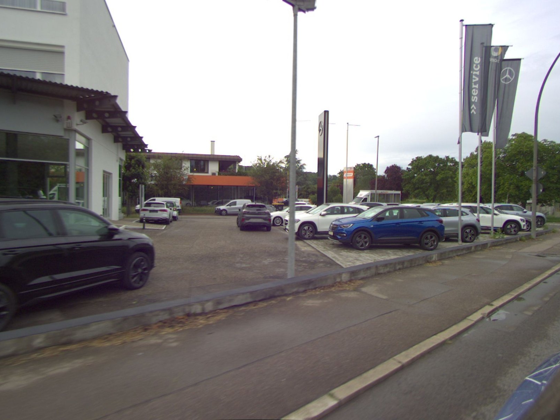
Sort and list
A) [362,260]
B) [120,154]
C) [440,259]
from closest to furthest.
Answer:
[440,259]
[362,260]
[120,154]

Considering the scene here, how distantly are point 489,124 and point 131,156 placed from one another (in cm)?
2405

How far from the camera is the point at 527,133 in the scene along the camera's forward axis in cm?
4406

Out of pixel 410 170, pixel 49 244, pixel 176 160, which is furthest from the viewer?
pixel 410 170

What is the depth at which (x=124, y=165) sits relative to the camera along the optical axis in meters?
27.1

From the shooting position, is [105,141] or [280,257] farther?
[105,141]

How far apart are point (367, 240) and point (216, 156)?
117 ft

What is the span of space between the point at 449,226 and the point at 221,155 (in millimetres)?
34903

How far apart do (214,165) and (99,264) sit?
41.8 metres

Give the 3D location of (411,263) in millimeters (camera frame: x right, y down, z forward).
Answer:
(3057, 1194, 8387)

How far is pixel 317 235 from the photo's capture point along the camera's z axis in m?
17.1

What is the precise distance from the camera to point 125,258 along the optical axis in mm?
5993

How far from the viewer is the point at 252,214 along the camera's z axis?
1880cm

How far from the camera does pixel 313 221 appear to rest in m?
15.8

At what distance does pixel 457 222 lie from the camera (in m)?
16.1

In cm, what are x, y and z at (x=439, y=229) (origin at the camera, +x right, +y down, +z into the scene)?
(603, 72, 1363)

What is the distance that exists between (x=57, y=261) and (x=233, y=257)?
6.04m

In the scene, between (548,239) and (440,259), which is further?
(548,239)

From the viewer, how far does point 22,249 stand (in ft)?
13.9

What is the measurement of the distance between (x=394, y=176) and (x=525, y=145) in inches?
1269

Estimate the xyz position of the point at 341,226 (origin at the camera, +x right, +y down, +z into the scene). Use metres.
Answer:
(2.27, 0.62, 13.17)

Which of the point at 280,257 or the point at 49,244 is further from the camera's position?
the point at 280,257

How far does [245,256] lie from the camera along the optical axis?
10672 mm
